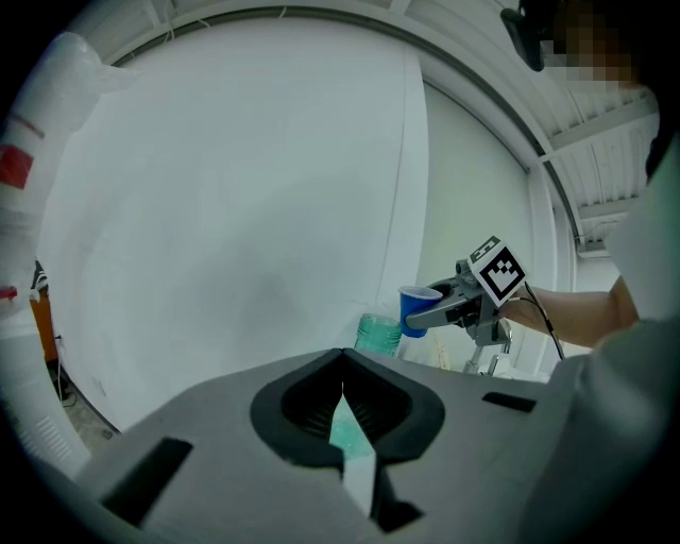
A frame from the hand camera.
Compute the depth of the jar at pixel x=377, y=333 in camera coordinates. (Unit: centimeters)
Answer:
20.6 centimeters
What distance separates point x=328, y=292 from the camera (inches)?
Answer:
13.0 inches
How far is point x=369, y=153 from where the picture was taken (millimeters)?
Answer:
356 millimeters
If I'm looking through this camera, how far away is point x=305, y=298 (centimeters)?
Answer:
32.2 centimeters
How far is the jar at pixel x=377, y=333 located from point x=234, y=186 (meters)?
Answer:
0.404 meters
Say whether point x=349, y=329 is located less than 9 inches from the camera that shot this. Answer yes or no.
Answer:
No
